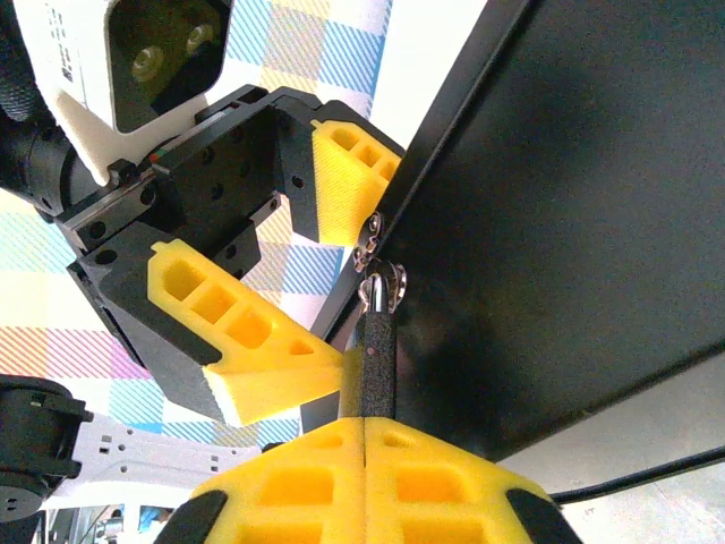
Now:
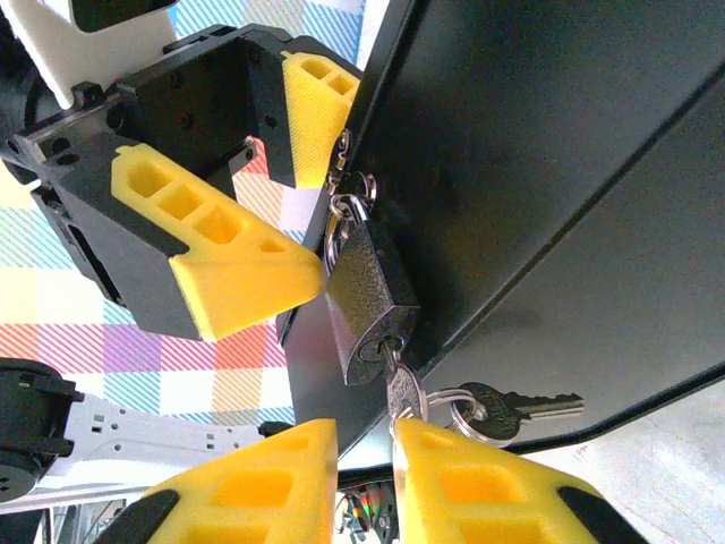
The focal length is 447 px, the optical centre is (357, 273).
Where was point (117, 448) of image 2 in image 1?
[123, 469]
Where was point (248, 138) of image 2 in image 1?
[274, 192]
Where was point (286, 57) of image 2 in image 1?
[315, 127]
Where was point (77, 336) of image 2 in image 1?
[86, 341]
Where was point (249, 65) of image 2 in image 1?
[278, 130]
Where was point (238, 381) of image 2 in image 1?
hidden
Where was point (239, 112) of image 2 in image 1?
[266, 173]
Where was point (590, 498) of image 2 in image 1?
on the gripper
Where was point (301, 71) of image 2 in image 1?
[331, 143]
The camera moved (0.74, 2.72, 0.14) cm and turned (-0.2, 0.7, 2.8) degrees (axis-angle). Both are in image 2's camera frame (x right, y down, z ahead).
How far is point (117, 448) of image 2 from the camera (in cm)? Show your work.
Same point in image 1: (123, 469)
Lens distortion: small
Corrected for the turn = (123, 469) rotated by (0.2, -0.7, -2.8) degrees = (126, 480)
Shift in y = 480 - 448 = 32 px
Pixels from centre = 480 - 273 = 207 px
Depth = (focal length * move down - pixels from centre * move ahead) / shift = (447 * 2.72 - 207 * 0.14) / 32 = (1215.84 - 28.98) / 32 = 1186.86 / 32 = 37.1 cm
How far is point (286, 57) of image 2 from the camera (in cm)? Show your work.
Same point in image 1: (315, 127)
Lens distortion: small
Corrected for the turn = (315, 127) rotated by (0.2, -0.7, -2.8) degrees = (302, 127)
Shift in y = 127 - 57 = 70 px
Pixels from centre = 127 - 273 = -146 px
Depth = (focal length * move down - pixels from centre * move ahead) / shift = (447 * 2.72 - (-146) * 0.14) / 70 = (1215.84 - (-20.44)) / 70 = 1236.28 / 70 = 17.7 cm
